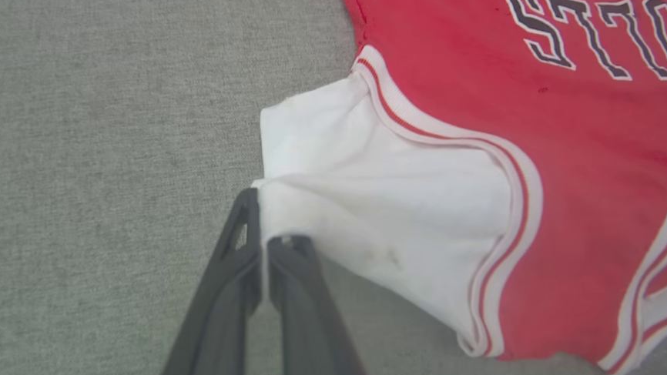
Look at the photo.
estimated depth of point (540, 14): 0.23 m.
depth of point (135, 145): 0.16 m.
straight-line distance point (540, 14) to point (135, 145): 0.24 m.
